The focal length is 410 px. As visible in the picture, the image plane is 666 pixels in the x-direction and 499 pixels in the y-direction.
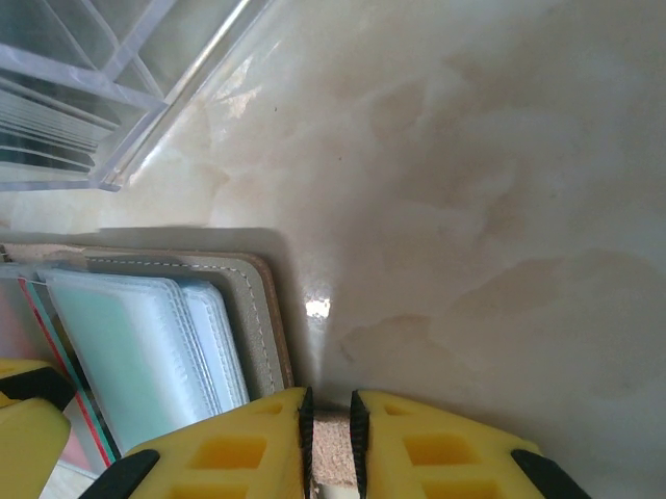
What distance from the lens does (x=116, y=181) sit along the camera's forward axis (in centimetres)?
10.0

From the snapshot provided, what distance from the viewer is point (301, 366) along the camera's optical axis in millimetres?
96

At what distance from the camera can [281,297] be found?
0.297 feet

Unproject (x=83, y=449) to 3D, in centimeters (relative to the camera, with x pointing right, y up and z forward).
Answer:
(-9.6, -7.6, 15.6)

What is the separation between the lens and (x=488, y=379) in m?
0.076

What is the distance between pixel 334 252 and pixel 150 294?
1.73 inches

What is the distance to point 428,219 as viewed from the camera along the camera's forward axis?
69 mm

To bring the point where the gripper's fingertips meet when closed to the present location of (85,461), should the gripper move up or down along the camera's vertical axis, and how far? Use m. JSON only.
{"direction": "down", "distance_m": 0.047}

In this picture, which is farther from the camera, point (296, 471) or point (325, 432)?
point (325, 432)

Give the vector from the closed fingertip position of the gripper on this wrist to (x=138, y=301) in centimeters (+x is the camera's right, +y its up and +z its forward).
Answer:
(-4.6, 2.4, 0.1)

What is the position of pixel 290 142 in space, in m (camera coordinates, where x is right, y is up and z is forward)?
(-0.008, 0.020, 0.075)

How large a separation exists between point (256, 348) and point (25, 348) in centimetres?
10.3

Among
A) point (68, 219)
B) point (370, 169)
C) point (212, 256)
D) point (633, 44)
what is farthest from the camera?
point (68, 219)

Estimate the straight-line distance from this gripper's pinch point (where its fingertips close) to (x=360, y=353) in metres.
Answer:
0.016

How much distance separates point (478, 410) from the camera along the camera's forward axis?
79 millimetres

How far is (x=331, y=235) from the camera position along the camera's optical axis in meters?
0.079

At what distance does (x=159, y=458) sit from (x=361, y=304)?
0.142ft

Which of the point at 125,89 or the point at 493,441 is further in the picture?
the point at 125,89

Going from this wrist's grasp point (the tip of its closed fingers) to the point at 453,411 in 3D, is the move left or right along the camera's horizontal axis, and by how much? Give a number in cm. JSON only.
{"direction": "right", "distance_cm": 2.3}

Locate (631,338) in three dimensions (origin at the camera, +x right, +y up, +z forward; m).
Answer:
(0.046, -0.013, 0.062)

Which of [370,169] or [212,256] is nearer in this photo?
[370,169]

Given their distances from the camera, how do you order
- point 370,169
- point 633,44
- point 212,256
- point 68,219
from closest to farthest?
point 633,44, point 370,169, point 212,256, point 68,219

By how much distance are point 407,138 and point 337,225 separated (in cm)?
2.1

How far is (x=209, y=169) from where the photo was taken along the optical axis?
0.086m

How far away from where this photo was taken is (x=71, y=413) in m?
0.147

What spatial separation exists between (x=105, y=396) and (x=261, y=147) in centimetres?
9.6

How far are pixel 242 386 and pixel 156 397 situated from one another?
0.101 ft
